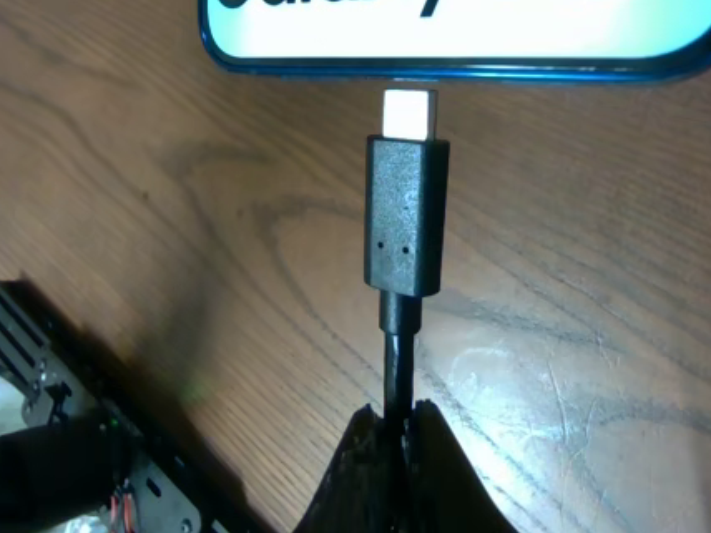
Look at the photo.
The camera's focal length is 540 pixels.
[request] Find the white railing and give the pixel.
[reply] I can't tell, because I don't see any white railing.
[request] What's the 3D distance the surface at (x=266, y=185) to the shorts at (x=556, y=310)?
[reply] This photo doesn't show any shorts.
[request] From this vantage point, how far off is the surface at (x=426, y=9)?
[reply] 62 mm.
